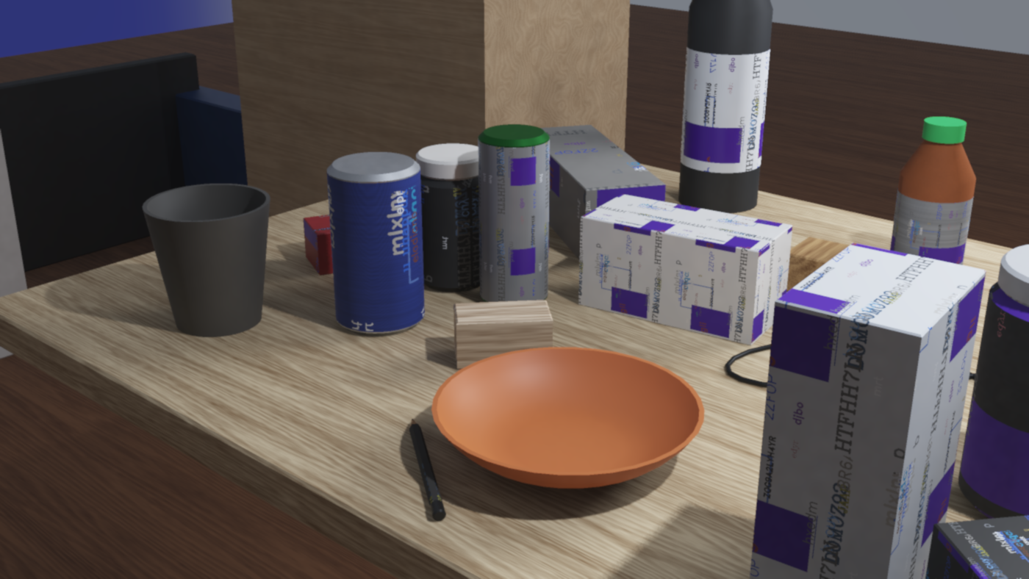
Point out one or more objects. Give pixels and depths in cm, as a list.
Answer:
- can (514, 212): 86.9 cm
- block (500, 328): 79.8 cm

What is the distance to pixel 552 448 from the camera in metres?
0.700

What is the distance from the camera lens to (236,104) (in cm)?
270.6

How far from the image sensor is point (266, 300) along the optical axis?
920 millimetres

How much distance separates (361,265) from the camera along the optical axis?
83.5 cm

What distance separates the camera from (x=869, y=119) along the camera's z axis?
3.926 metres

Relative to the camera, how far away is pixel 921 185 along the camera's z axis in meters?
0.886

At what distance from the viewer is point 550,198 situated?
3.513 ft

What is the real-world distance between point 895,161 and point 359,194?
2933 mm

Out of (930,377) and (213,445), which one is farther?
(213,445)

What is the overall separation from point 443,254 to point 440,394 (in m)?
0.231

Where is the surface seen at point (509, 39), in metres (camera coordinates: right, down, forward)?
(-0.007, -0.360, 1.700)

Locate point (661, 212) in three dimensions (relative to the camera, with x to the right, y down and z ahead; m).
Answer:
(0.111, -0.058, 0.893)

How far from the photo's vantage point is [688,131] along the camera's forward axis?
3.643ft

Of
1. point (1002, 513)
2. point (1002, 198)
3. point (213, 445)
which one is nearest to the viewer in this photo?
point (1002, 513)

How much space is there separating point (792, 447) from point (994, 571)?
0.306ft

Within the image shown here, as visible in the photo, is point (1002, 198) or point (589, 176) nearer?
point (589, 176)

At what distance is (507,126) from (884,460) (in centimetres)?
47.2
